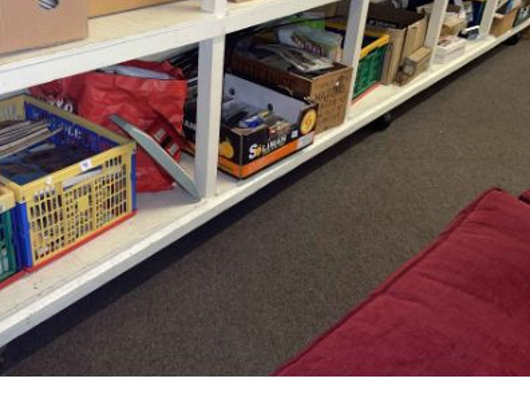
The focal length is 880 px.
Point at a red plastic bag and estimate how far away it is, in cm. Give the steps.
Position in the image: (127, 106)
Edges: (32, 87), (181, 131)
Size in the image = sqrt((181 - 32)^2 + (131 - 87)^2) = 155 px
Actual size ≈ 48.9 cm
Depth = focal length * actual size / size in the image = 880 * 48.9 / 155 = 277.6 cm
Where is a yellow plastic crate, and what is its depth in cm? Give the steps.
Position in the image: (70, 186)
Edges: (64, 252), (72, 114)
Size in the image = sqrt((72 - 64)^2 + (252 - 114)^2) = 138 px
Actual size ≈ 40.6 cm
Depth = focal length * actual size / size in the image = 880 * 40.6 / 138 = 258.9 cm
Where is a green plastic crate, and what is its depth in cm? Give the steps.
Position in the image: (370, 70)
Edges: (352, 98), (383, 46)
Size in the image = sqrt((383 - 352)^2 + (98 - 46)^2) = 61 px
Actual size ≈ 25.9 cm
Depth = focal length * actual size / size in the image = 880 * 25.9 / 61 = 373.6 cm
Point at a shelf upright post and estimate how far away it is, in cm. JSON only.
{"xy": [212, 46], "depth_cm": 260.3}
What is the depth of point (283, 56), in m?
3.310
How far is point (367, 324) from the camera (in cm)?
200.0
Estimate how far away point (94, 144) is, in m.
2.712
